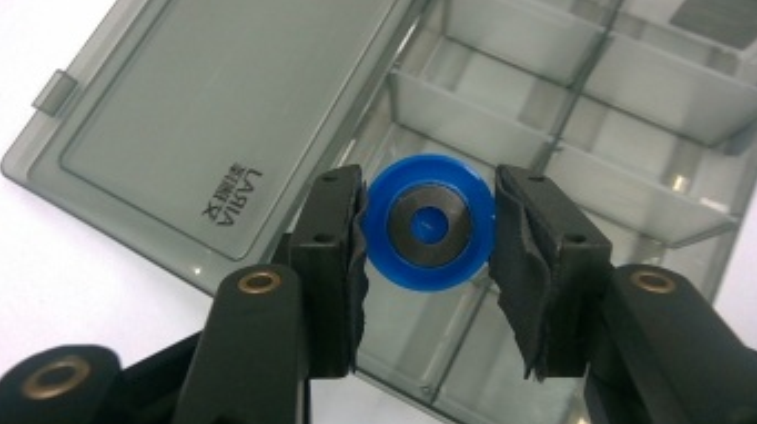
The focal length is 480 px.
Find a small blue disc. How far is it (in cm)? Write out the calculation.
Location: (438, 174)
Edges: (428, 156), (428, 289)
Apparent span = 289 - 156 = 133 px
Actual span: about 2.6 cm
Depth = focal length * actual span / apparent span = 480 * 2.6 / 133 = 9.4 cm
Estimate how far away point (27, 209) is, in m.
0.213
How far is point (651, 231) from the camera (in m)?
0.194
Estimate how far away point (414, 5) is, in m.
0.188
